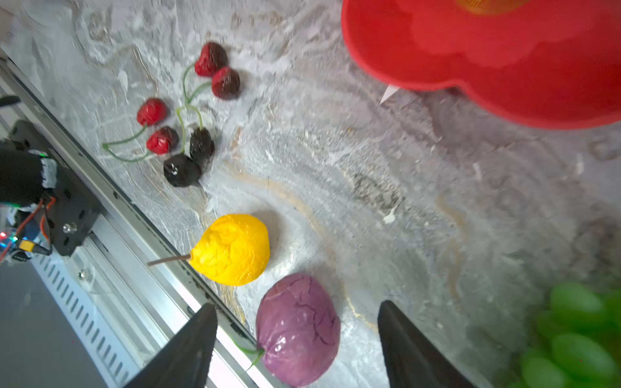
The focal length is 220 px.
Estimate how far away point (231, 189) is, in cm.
20.4
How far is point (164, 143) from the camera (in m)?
0.21
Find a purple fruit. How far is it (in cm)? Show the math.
Location: (298, 322)
Edge pixels: (258, 346), (336, 314)
Size in the image = sqrt((336 - 258)^2 + (346 - 314)^2) = 84 px
True size ≈ 5.1 cm
Distance = focal length * true size / size in the image = 220 * 5.1 / 84 = 13.4 cm
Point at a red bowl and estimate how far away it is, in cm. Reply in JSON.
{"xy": [533, 61], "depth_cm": 14.4}
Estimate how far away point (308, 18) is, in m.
0.20
